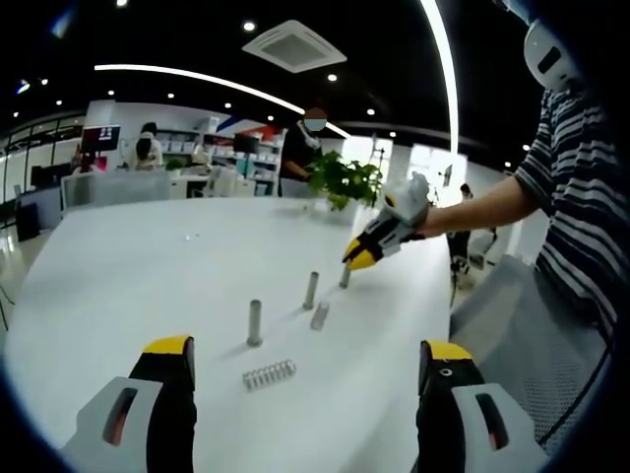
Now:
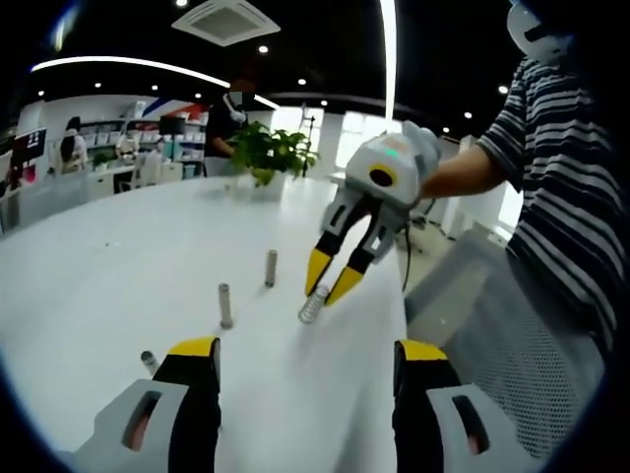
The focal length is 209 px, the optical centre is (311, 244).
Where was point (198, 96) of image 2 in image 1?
[270, 118]
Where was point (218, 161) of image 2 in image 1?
[293, 183]
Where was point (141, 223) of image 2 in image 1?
[226, 225]
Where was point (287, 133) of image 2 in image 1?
[361, 164]
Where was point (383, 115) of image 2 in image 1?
[448, 149]
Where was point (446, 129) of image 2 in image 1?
[508, 164]
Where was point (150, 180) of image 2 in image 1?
[223, 192]
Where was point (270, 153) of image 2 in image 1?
[345, 181]
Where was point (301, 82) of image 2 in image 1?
[370, 112]
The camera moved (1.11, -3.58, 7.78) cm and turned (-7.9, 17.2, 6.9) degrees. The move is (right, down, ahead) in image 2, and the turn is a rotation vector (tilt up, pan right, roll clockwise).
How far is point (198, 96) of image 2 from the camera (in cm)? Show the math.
In image 1: (270, 118)
Lens distortion: too large to triangulate
Estimated depth ≈ 379.1 cm
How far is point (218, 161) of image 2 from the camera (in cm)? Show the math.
In image 1: (293, 183)
Lens distortion: too large to triangulate
Estimated depth ≈ 129.5 cm
